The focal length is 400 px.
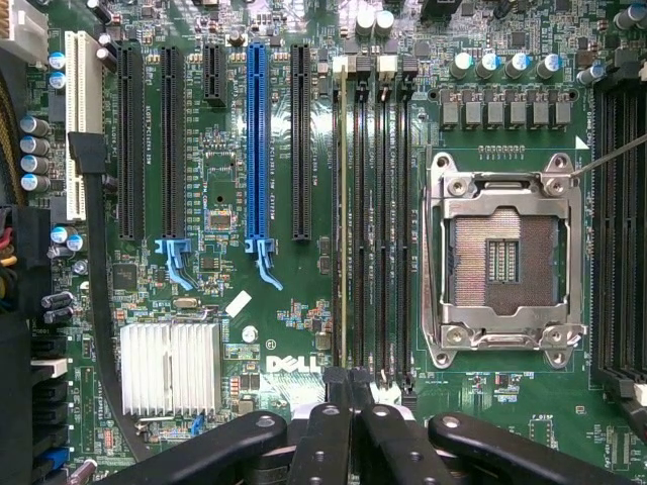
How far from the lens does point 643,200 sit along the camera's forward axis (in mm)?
185

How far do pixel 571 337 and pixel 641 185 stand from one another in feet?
0.261

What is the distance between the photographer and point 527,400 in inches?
7.53

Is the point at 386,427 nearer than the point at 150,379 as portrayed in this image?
Yes

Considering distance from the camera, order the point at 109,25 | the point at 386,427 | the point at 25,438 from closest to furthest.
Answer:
the point at 386,427 < the point at 25,438 < the point at 109,25

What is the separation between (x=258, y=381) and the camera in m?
0.192

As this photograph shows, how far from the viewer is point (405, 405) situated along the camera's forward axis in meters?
0.188

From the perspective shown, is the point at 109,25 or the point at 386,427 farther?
the point at 109,25

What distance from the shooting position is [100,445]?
7.68 inches

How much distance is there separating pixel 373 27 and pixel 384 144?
57 mm

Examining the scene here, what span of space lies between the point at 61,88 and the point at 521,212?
22.3 centimetres

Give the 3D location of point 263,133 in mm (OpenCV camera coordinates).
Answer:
(-28, -53, 186)

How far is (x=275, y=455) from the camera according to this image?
0.094 metres

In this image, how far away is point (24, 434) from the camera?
0.168m

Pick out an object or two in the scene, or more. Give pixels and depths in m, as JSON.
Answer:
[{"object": "processor socket", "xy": [502, 261], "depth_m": 0.188}, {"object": "motherboard", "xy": [217, 172], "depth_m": 0.192}]

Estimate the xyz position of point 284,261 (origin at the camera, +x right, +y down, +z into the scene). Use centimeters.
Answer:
(-1.8, 0.7, 19.2)

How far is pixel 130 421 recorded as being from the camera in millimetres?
188

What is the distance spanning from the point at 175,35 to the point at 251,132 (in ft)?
0.207
